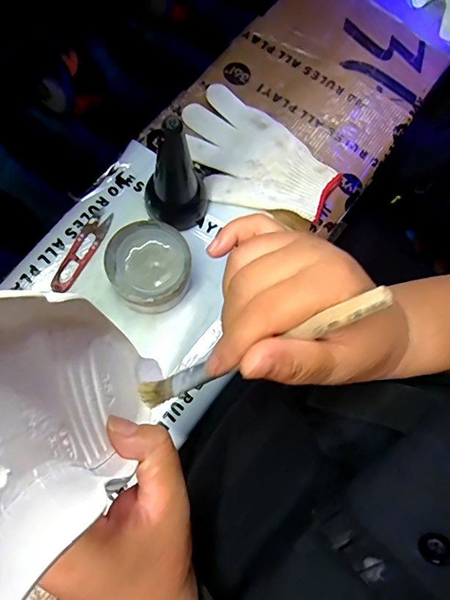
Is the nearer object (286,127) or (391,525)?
(391,525)

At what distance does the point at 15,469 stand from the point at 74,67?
568mm

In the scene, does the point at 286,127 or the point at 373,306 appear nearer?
the point at 373,306

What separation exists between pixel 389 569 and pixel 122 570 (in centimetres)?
11.2

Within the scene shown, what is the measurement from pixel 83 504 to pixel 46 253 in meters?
0.373

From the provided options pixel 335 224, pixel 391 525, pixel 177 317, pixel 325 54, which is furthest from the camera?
pixel 325 54

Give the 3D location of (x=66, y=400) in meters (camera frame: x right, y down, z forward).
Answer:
(-0.069, 0.043, 0.186)

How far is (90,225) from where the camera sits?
46.7cm

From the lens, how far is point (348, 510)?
189mm

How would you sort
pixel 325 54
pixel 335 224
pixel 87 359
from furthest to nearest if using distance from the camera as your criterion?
pixel 325 54 → pixel 335 224 → pixel 87 359

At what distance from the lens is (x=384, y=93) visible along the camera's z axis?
0.568 m

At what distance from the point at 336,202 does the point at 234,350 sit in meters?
0.362

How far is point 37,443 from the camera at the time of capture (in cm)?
13.9

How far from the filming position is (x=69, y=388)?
0.192 m

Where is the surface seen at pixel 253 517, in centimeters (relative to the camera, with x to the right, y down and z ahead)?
(1.9, 14.6, 28.8)

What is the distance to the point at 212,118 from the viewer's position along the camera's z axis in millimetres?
514

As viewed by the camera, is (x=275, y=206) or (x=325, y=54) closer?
(x=275, y=206)

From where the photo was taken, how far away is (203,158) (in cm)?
50.6

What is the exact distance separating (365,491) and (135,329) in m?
0.302

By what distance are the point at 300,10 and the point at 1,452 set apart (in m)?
0.665

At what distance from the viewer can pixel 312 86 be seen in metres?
0.556

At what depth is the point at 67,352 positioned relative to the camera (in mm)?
199

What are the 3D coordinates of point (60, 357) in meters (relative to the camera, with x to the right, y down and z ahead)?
(-0.073, 0.025, 0.190)
